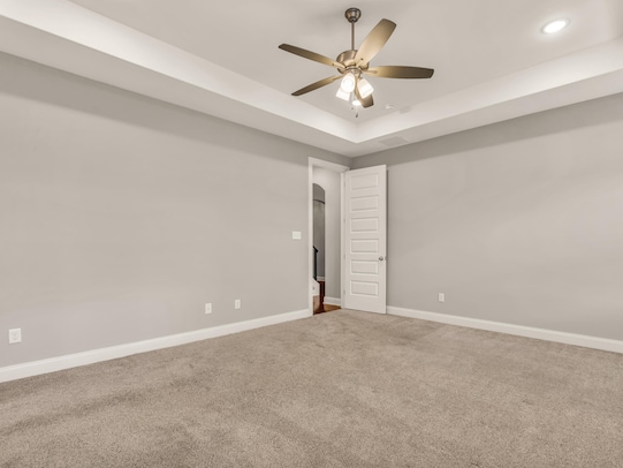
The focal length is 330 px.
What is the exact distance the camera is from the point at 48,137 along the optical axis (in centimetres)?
314

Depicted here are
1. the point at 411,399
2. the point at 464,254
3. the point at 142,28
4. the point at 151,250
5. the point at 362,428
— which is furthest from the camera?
the point at 464,254

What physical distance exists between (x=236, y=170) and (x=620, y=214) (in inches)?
179

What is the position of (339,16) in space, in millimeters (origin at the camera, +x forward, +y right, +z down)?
(2800, 240, -1849)

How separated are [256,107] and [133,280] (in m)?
2.39

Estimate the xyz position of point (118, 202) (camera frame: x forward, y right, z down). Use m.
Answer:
(3.50, -2.00, -0.33)

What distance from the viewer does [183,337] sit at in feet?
12.8

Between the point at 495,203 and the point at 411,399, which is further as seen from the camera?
the point at 495,203

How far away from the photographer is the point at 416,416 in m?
2.22

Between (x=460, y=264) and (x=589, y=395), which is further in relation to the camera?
(x=460, y=264)

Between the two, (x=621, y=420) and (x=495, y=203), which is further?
(x=495, y=203)

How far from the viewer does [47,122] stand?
3143 mm

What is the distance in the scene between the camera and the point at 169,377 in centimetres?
294

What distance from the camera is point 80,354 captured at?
3.23m

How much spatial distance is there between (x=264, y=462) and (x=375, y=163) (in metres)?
4.98

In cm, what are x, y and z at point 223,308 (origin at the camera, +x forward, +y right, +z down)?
(430, -112, 96)

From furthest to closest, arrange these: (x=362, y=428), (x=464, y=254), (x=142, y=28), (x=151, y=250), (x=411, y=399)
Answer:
(x=464, y=254)
(x=151, y=250)
(x=142, y=28)
(x=411, y=399)
(x=362, y=428)

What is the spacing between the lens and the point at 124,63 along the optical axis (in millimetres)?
3076

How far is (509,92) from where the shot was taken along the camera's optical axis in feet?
12.0

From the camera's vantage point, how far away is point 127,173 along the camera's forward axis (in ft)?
11.8

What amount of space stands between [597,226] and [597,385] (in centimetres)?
184

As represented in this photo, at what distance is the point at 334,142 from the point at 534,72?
273 centimetres

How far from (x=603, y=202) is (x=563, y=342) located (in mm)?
1678
